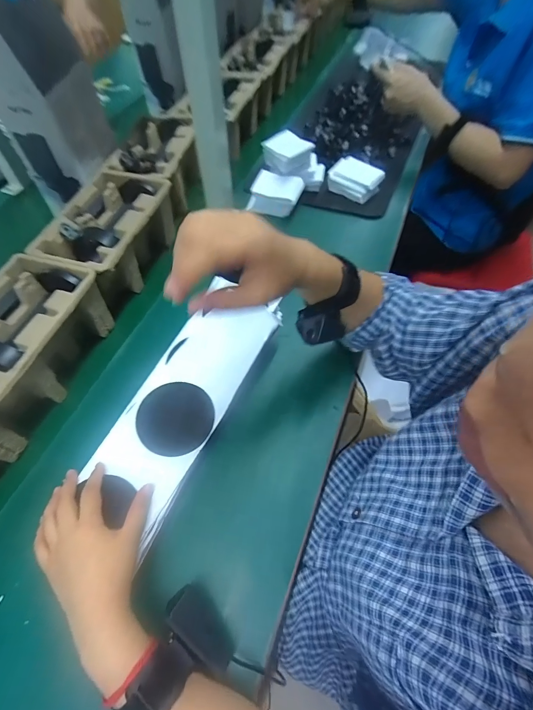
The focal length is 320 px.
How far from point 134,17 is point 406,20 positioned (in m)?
0.735

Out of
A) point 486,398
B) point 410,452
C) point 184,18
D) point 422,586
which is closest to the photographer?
point 486,398

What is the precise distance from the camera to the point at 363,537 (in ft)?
1.000

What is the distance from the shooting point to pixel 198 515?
0.375m

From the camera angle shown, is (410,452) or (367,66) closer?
(410,452)

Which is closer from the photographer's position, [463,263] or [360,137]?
[360,137]

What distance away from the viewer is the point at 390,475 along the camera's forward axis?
330mm

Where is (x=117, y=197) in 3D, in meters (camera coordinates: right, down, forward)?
(-0.264, -0.268, 0.553)

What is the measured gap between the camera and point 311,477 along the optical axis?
0.425 metres

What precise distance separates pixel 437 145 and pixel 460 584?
878 millimetres

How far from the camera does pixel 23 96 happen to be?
471mm

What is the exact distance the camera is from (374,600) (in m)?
0.244

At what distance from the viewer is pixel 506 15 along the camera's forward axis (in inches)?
24.21

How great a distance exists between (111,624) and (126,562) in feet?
0.147

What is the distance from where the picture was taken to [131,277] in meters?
0.526

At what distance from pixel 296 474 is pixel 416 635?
228 mm

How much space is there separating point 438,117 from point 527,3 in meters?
0.162

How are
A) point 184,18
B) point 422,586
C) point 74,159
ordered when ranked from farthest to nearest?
point 74,159
point 184,18
point 422,586

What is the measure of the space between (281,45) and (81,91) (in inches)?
25.78

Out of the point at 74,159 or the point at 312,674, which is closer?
the point at 312,674

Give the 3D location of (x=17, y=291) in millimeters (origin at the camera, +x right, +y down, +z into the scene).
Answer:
(-358, -87, 429)

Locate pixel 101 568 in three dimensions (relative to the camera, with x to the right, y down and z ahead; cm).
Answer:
(-14.5, 18.9, 25.0)

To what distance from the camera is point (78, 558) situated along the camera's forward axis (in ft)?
0.820
